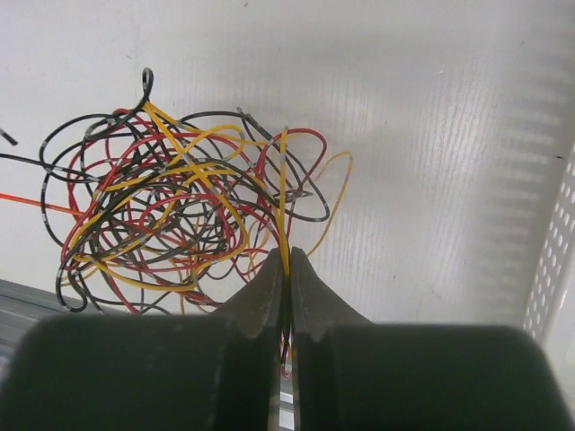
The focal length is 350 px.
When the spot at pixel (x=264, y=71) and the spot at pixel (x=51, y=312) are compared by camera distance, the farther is the spot at pixel (x=51, y=312).
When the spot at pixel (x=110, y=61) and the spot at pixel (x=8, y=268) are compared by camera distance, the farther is the spot at pixel (x=8, y=268).
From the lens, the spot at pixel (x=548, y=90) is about 19.5 cm away.
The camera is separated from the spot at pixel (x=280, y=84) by 23.5 cm.
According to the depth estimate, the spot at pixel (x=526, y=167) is 20.8 cm from the camera.
